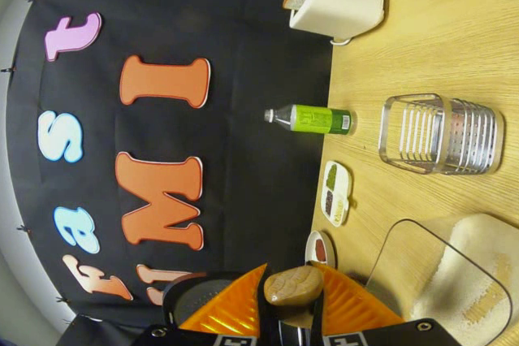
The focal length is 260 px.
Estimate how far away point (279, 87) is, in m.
0.788
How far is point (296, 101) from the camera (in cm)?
80.7
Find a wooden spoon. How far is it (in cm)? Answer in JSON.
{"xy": [292, 287], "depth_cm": 10.4}
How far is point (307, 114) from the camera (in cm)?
54.9
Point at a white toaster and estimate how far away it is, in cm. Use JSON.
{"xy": [336, 1], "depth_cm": 37.7}
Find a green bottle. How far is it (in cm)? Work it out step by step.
Pixel: (313, 119)
Opposite edges: (265, 115), (351, 123)
Apparent size = √((351 − 265)² + (123 − 115)²) = 86 px
True size ≈ 19.4 cm
Distance = focal length × true size / apparent size = 260 × 19.4 / 86 = 58.7 cm
